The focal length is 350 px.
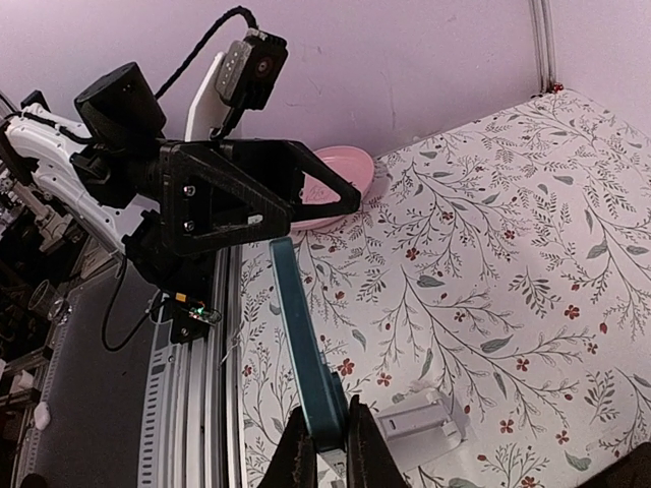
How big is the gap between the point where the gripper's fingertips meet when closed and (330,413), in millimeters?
22

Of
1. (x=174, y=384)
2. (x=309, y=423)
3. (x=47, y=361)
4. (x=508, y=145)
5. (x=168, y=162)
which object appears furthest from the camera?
(x=47, y=361)

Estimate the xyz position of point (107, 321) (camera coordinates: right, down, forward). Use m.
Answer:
(-0.438, 0.160, 0.586)

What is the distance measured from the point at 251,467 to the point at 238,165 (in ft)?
1.004

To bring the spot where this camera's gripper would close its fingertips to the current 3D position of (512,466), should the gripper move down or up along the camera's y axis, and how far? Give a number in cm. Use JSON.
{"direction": "down", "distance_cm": 14.1}

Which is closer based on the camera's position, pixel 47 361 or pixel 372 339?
pixel 372 339

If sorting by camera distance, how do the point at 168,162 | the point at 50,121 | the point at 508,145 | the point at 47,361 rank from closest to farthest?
1. the point at 168,162
2. the point at 50,121
3. the point at 508,145
4. the point at 47,361

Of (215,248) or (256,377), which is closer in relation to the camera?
(215,248)

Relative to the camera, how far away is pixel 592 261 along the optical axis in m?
0.312

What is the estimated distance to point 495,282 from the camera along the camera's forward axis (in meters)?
0.354

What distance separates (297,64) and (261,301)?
0.390m

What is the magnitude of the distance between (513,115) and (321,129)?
356 millimetres

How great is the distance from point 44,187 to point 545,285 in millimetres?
666

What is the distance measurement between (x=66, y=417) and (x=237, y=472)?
410mm

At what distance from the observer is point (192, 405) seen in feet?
1.287

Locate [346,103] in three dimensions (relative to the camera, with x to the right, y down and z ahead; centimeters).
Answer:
(3.6, -25.0, 59.4)

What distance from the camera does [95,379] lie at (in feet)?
1.603

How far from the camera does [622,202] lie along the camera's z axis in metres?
0.336

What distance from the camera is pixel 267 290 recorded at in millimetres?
481

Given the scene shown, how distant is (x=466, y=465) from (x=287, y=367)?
22.5cm

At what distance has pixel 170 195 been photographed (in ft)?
0.608

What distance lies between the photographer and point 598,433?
20.5cm

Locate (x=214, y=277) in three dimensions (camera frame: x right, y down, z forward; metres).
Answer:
(-0.184, 0.058, 0.546)

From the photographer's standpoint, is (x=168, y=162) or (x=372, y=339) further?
(x=372, y=339)

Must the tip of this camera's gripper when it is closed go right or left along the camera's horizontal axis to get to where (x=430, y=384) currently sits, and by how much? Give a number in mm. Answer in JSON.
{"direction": "right", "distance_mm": 101}

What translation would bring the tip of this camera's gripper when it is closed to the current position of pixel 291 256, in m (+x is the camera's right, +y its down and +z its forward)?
(-0.012, -0.048, 0.011)

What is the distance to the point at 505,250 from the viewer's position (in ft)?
1.228
